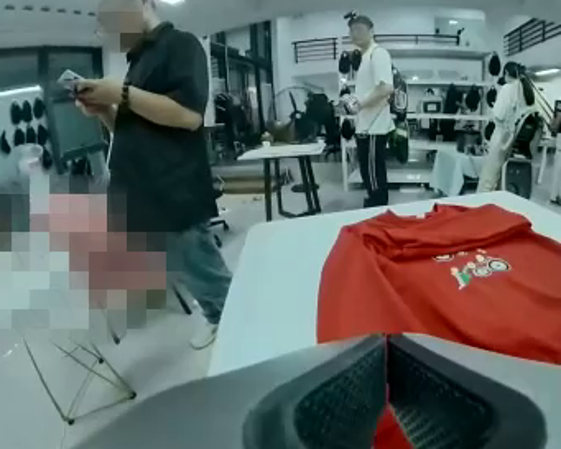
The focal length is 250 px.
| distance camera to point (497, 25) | 189 cm |
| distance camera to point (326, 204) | 292 cm |
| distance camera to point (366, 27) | 153 cm |
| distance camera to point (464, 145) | 184 cm |
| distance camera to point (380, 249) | 41 cm |
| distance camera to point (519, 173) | 132 cm |
